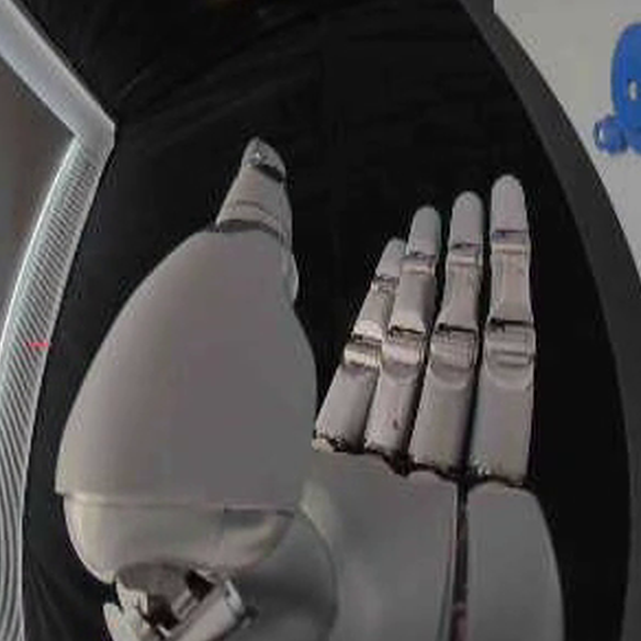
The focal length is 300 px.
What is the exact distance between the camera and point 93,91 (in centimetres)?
114.7

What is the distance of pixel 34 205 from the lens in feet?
3.313

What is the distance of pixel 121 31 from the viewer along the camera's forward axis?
898 mm

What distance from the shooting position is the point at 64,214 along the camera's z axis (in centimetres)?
112.3

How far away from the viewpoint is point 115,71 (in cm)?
107.6

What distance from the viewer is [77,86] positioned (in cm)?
106.6

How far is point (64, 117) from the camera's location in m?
1.057

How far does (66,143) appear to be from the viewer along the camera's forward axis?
43.52 inches

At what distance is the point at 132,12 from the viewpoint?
2.724ft
